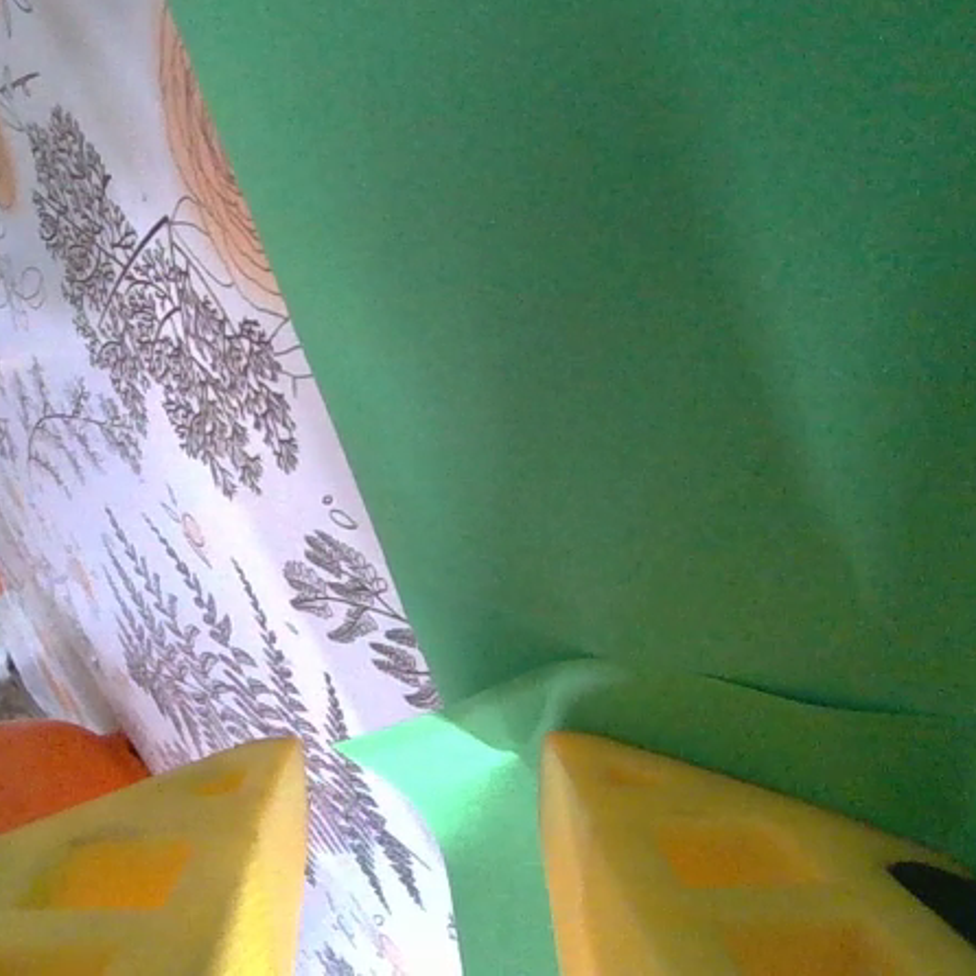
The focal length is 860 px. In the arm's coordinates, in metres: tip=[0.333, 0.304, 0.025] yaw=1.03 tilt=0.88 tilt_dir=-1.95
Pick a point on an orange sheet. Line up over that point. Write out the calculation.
Orange sheet: pixel (38, 769)
Where the gripper would land: (462, 749)
Gap right in the picture ≈ -0.194 m
Gap up in the picture ≈ -0.177 m
Picture right, in the arm's axes = (cos(yaw), sin(yaw)) = (cos(1.03), sin(1.03)) = (0.515, 0.857)
Picture up, in the arm's axes = (-sin(yaw), cos(yaw)) = (-0.857, 0.515)
Move = gap right × picture right + gap up × picture up = -0.194 × (0.515, 0.857) + (-0.177) × (-0.857, 0.515) = (0.052, -0.257) m
New position = tip + move = (0.333, 0.304) + (0.052, -0.257) = (0.385, 0.047) m
Length of the move = √(0.052² + (-0.257)²) = 0.262 m
Already lined up (within 0.02 m)? 0.262 ≥ 0.02, so no
